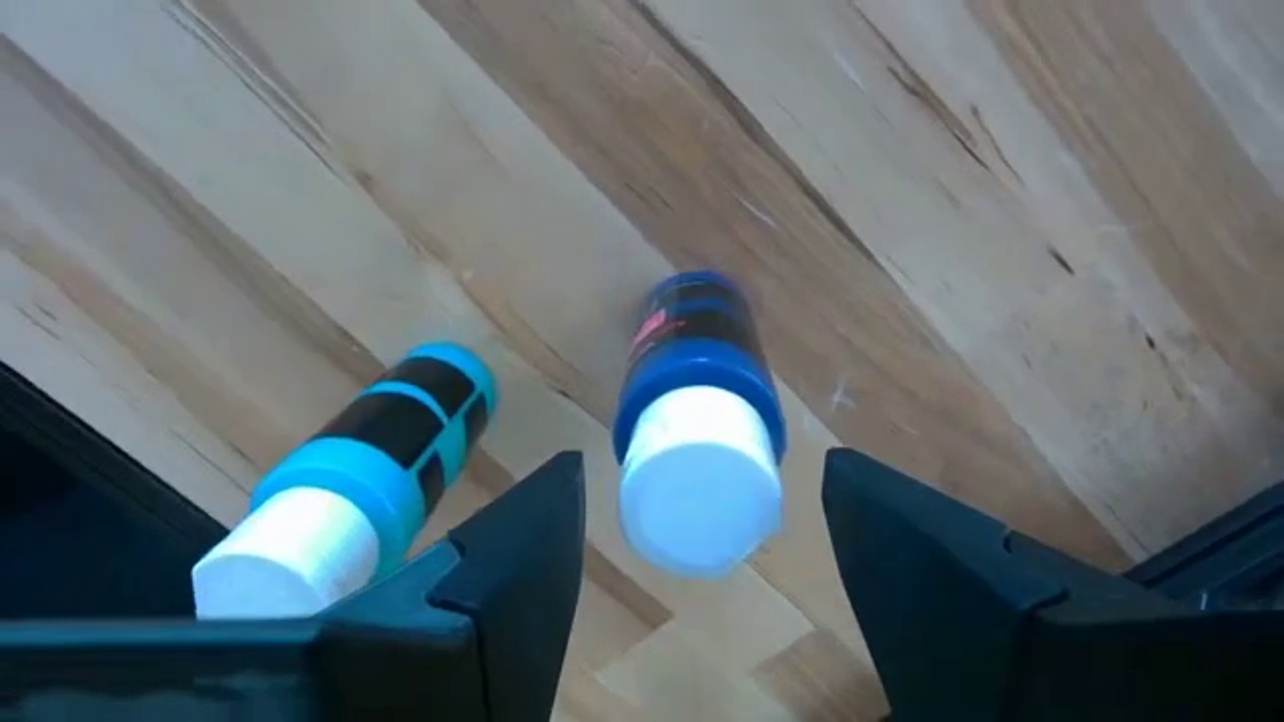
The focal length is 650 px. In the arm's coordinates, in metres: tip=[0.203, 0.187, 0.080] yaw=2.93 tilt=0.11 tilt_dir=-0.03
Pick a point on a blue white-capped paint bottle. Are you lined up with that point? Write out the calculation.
Blue white-capped paint bottle: pixel (697, 420)
Going straight down, the gripper lands at: (717, 472)
Error right in the picture ≈ -0.004 m
Error up in the picture ≈ 0.009 m
Picture right, in the arm's axes = (cos(yaw), sin(yaw)) = (cos(2.93), sin(2.93)) = (-0.978, 0.210)
Picture up, in the arm's axes = (-sin(yaw), cos(yaw)) = (-0.210, -0.978)
Move = error right × picture right + error up × picture up = -0.004 × (-0.978, 0.210) + 0.009 × (-0.210, -0.978) = (0.002, -0.010) m
Target = tip + move = (0.203, 0.187) + (0.002, -0.010) = (0.205, 0.177) m
Length of the move = √(0.002² + (-0.010)²) = 0.010 m
Lined up (within 0.02 m)? 0.010 < 0.02, so yes
